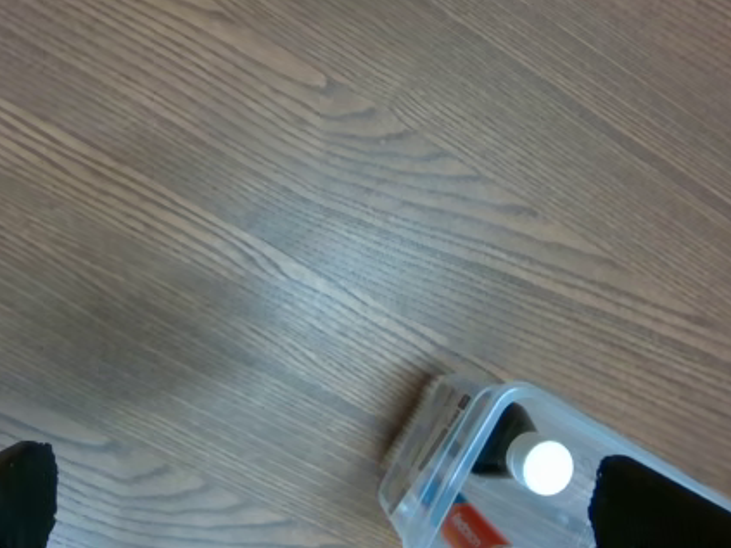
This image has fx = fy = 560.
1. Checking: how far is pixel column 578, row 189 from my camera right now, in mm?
447 millimetres.
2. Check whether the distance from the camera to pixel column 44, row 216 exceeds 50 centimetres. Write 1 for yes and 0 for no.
0
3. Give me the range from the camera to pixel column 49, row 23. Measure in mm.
338 millimetres.
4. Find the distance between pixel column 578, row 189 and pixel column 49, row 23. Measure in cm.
39.0 centimetres.
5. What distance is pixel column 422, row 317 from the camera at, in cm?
41.2 centimetres.
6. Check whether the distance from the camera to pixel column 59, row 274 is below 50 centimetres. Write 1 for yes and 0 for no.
1
